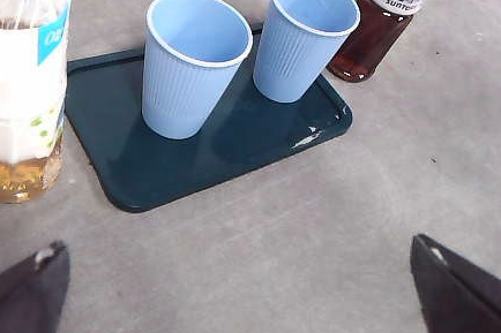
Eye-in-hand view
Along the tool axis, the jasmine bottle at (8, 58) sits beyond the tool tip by 16.6 cm.
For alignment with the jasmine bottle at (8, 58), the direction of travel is left.
